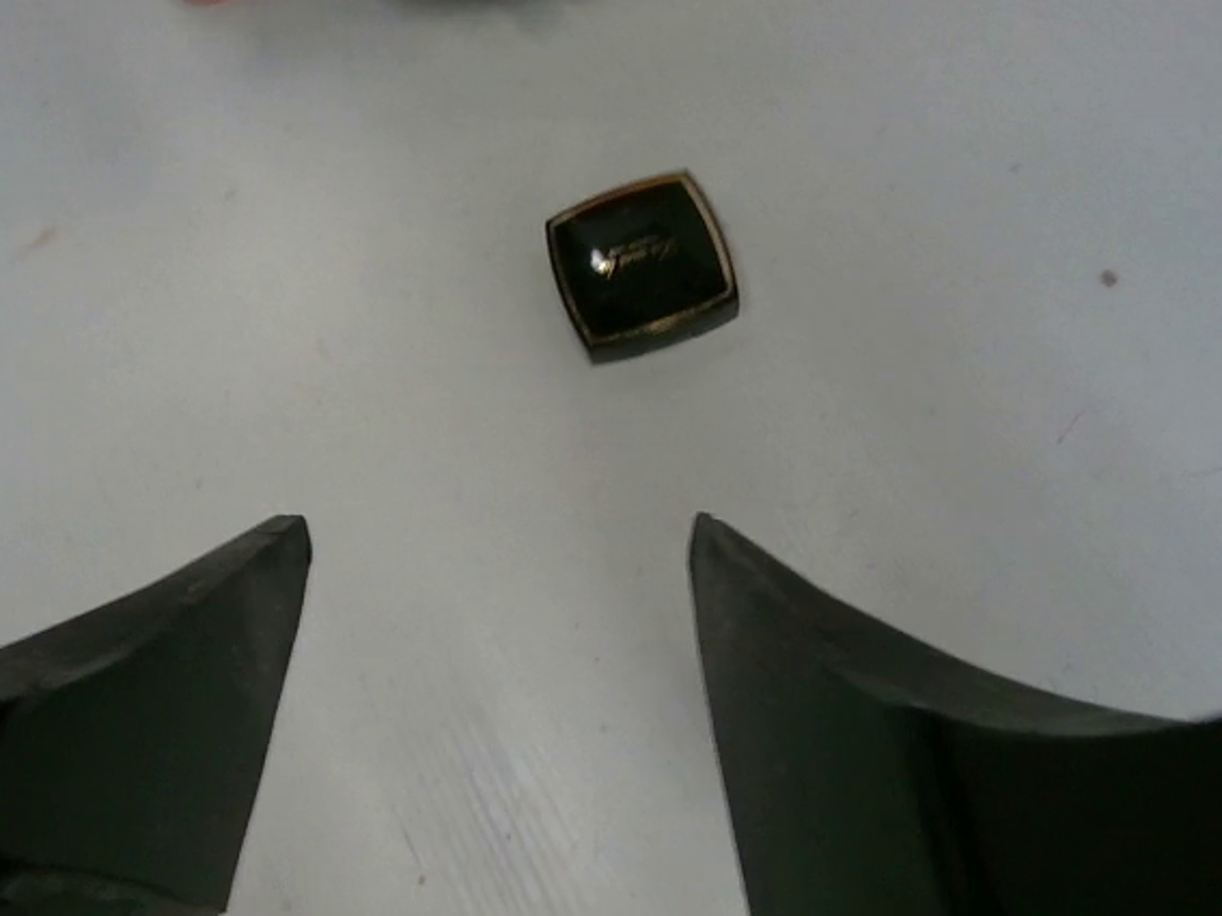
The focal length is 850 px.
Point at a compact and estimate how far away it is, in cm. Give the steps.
Location: (643, 264)
Opposite edges: (562, 293), (722, 238)
Apparent size = √((722 − 562)² + (293 − 238)²) = 169 px
Real size ≈ 6.5 cm
Distance = focal length × real size / apparent size = 850 × 6.5 / 169 = 32.7 cm
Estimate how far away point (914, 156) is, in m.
0.337
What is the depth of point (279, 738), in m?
0.324
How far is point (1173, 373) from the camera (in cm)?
29.2
